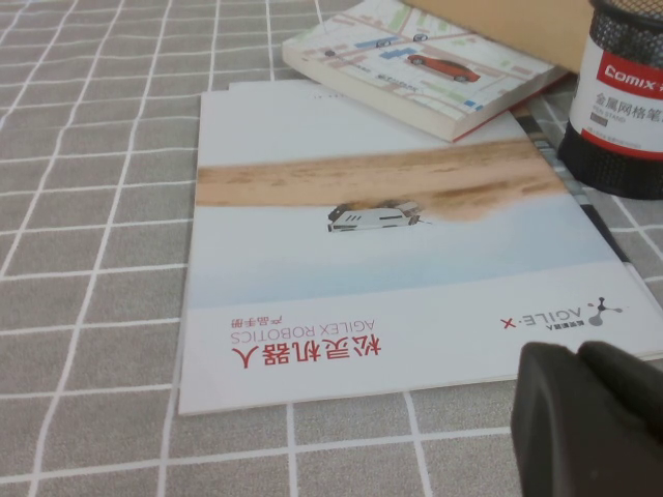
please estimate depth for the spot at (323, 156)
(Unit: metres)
0.394 meters
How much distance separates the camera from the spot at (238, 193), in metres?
0.371 meters
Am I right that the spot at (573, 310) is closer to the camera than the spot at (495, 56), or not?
yep
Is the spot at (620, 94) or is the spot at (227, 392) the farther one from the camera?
the spot at (620, 94)
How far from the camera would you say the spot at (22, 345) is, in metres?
0.298 meters
